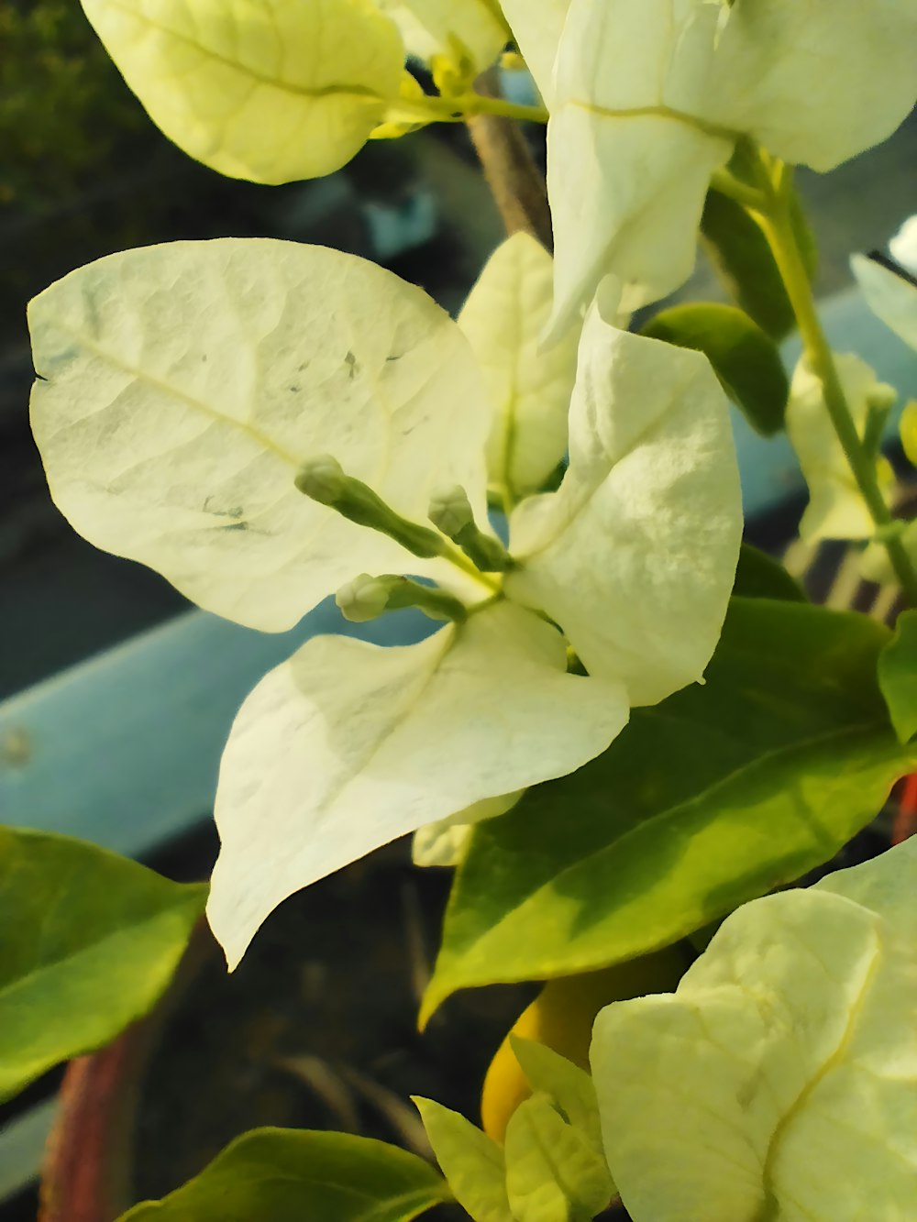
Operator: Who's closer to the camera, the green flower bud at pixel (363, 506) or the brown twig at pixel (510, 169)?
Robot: green flower bud
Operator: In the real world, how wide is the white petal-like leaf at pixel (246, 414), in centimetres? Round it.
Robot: 3
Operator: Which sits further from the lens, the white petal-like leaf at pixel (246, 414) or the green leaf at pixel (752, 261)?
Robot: green leaf
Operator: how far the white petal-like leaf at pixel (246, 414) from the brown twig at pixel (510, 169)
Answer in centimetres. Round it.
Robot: 5
